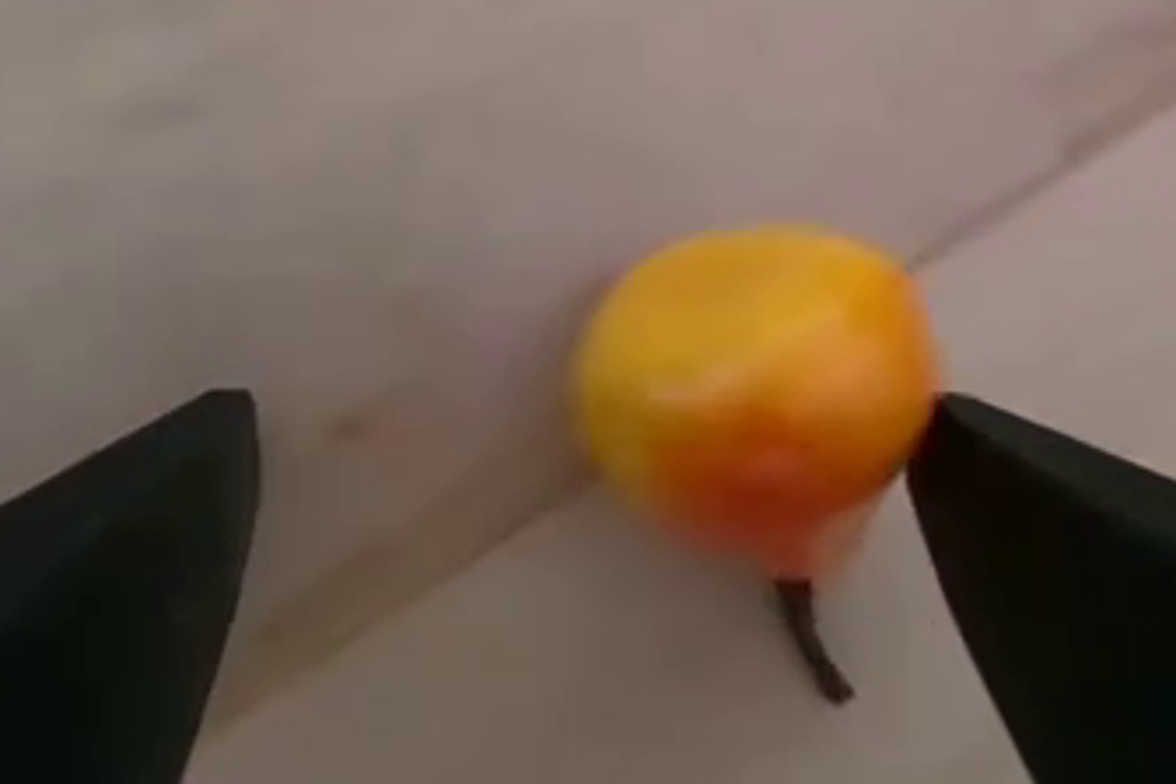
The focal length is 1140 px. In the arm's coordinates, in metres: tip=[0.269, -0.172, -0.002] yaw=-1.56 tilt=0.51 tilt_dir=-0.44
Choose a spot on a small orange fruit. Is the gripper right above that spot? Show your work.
Small orange fruit: pixel (757, 393)
Where the gripper would land: (593, 454)
Gap right in the picture ≈ 0.010 m
Gap up in the picture ≈ 0.007 m
Picture right, in the arm's axes = (cos(yaw), sin(yaw)) = (cos(-1.56), sin(-1.56)) = (0.011, -1.000)
Picture up, in the arm's axes = (-sin(yaw), cos(yaw)) = (1.000, 0.011)
Move = gap right × picture right + gap up × picture up = 0.010 × (0.011, -1.000) + 0.007 × (1.000, 0.011) = (0.007, -0.010) m
Target = tip + move = (0.269, -0.172) + (0.007, -0.010) = (0.276, -0.182) m
Distance to move = √(0.007² + (-0.010)²) = 0.012 m
Lined up (within 0.02 m)? 0.012 < 0.02, so yes
